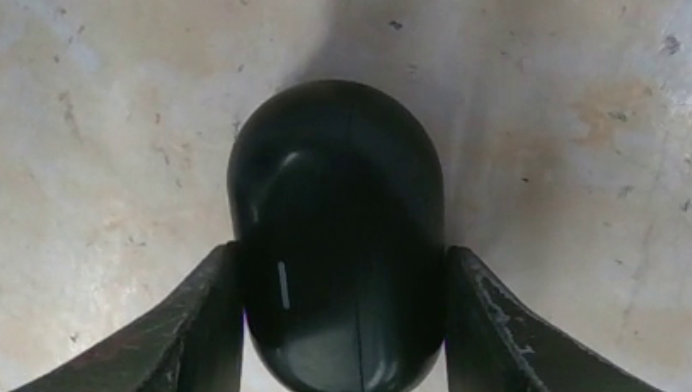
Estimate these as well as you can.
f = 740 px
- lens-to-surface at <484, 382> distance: 11.4 centimeters
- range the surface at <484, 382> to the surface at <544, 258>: 4.0 centimeters
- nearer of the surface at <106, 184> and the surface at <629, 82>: the surface at <629, 82>
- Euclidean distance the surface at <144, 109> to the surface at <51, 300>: 6.1 centimeters
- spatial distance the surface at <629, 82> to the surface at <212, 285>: 8.0 centimeters
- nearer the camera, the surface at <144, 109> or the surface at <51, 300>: the surface at <144, 109>
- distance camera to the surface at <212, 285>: 12.4 centimeters
